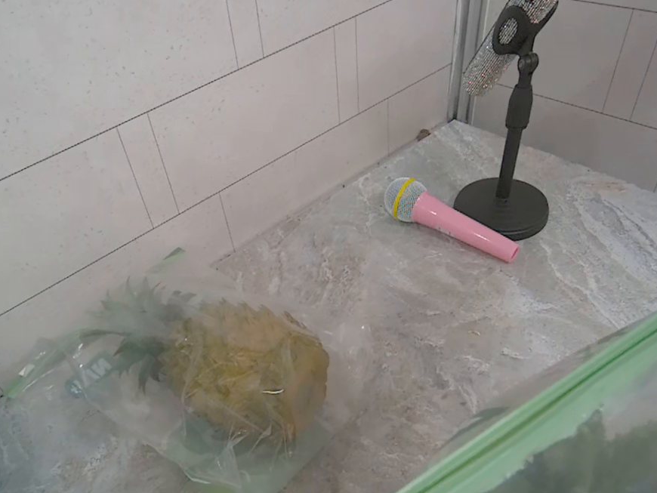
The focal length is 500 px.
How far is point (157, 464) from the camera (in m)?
0.469
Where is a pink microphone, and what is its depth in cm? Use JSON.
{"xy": [449, 218], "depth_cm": 61.2}
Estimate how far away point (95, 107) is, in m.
0.501
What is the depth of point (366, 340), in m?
0.533
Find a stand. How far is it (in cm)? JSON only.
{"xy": [519, 112], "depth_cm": 55.4}
